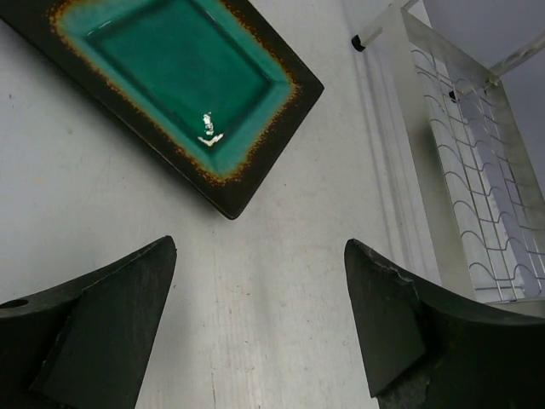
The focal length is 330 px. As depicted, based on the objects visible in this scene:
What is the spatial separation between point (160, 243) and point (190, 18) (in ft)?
0.826

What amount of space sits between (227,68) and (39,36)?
5.78 inches

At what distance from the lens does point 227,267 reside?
10.15 inches

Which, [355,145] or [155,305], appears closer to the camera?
[155,305]

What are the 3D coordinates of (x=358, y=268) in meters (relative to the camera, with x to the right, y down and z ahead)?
(0.033, 0.023, 0.129)

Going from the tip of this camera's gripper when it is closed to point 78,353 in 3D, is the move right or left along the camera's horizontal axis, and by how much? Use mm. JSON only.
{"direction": "left", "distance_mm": 39}

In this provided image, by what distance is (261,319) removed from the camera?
26.0 centimetres

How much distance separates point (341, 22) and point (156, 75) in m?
0.333

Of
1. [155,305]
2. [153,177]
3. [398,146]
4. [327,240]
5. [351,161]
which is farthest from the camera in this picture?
[398,146]

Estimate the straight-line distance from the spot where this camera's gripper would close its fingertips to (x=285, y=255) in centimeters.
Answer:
14.6

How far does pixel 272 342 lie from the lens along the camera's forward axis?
0.259m

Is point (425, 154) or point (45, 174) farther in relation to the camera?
point (425, 154)

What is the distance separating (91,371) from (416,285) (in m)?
0.088

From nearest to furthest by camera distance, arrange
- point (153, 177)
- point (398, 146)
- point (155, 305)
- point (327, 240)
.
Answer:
point (155, 305) → point (153, 177) → point (327, 240) → point (398, 146)

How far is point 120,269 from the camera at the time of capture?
0.337 feet

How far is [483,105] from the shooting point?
0.570 metres

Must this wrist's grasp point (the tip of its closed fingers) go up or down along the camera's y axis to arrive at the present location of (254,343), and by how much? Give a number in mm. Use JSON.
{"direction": "down", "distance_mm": 84}

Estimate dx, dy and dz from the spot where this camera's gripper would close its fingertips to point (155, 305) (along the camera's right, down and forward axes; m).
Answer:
(-0.039, 0.020, -0.022)

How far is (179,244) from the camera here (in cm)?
24.1

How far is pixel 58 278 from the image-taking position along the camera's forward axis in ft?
0.637

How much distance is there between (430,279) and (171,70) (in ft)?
1.193

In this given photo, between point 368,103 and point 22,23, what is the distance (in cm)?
37.6

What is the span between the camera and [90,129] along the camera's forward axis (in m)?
0.231

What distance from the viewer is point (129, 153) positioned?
0.794ft

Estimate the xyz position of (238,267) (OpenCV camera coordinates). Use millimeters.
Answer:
(-27, 45, 263)

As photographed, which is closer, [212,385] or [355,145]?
[212,385]

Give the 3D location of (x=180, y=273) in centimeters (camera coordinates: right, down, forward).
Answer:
(-6.6, 4.5, 23.6)
